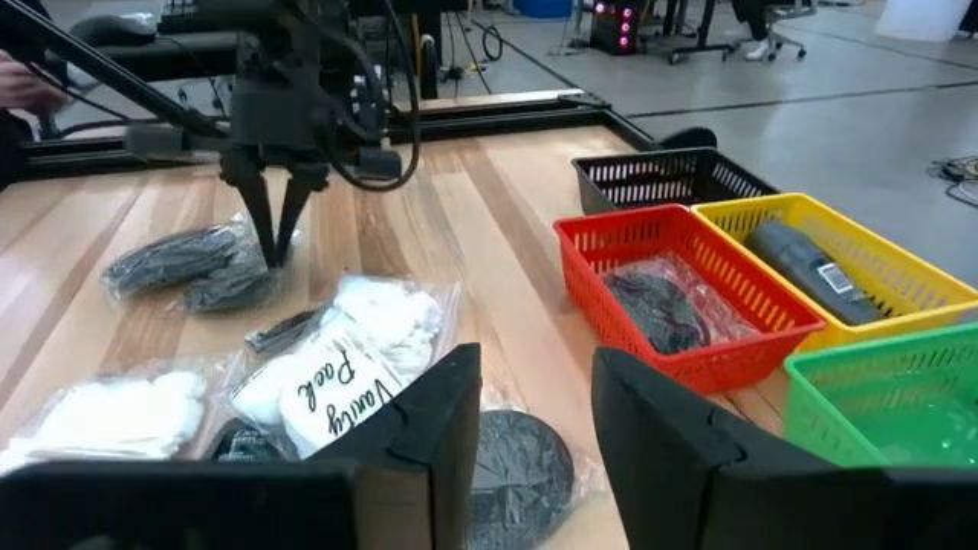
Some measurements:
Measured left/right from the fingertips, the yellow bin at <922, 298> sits 27.8 cm to the right.
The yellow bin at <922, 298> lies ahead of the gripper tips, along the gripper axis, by 20.8 cm.
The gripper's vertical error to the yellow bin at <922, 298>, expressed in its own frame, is 7.4 cm down.
